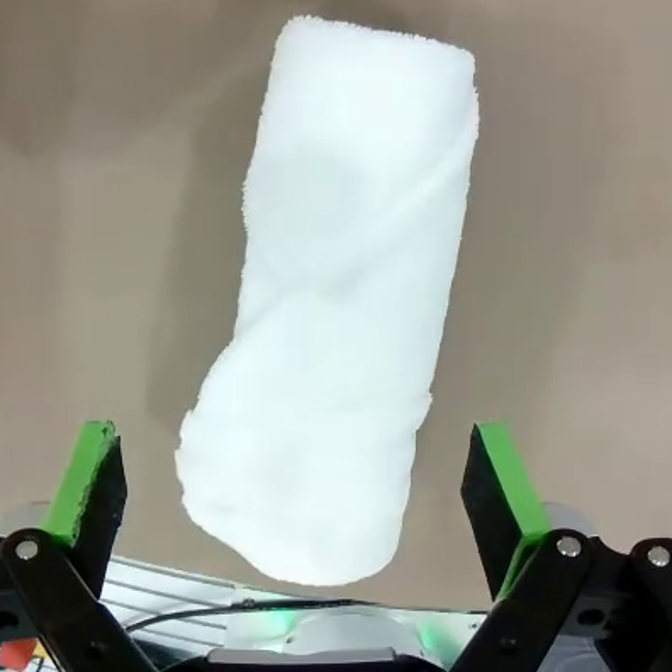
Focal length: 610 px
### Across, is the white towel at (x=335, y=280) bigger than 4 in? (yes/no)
no

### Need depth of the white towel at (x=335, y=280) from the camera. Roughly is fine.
approximately 20 cm

